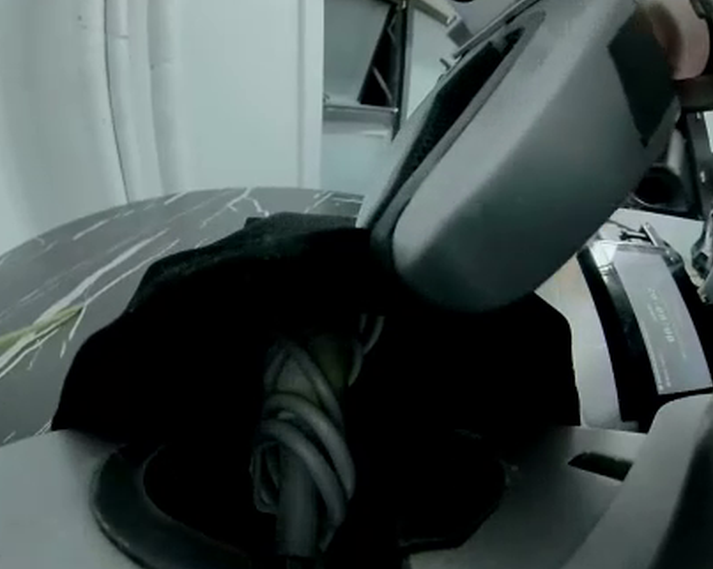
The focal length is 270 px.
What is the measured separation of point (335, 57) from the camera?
1.33 meters

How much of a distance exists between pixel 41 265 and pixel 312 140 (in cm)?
104.8

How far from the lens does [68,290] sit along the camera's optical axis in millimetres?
171

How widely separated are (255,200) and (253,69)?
653 millimetres

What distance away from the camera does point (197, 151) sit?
2.244 ft

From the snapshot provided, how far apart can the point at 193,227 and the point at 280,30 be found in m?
0.90

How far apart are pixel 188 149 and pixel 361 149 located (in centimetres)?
128.9

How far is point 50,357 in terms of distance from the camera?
0.12m

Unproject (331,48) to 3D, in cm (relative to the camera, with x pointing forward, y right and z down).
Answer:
(126.3, -7.0, -140.4)

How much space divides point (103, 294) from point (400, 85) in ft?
6.40

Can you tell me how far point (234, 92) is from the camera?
2.251ft

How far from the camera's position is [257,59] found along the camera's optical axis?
26.94 inches

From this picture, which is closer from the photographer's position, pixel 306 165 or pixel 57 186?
pixel 57 186

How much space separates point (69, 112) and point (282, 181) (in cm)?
78.4

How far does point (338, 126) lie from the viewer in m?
1.42

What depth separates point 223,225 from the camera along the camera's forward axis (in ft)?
1.10

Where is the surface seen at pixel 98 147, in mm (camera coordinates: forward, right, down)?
(377, -570, -312)

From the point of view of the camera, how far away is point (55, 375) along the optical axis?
0.11 m

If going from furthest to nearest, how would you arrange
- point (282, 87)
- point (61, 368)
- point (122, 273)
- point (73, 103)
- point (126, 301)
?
1. point (282, 87)
2. point (73, 103)
3. point (122, 273)
4. point (126, 301)
5. point (61, 368)

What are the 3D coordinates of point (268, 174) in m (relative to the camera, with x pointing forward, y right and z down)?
(0.948, -0.333, -0.435)

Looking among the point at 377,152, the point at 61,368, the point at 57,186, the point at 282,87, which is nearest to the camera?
the point at 61,368
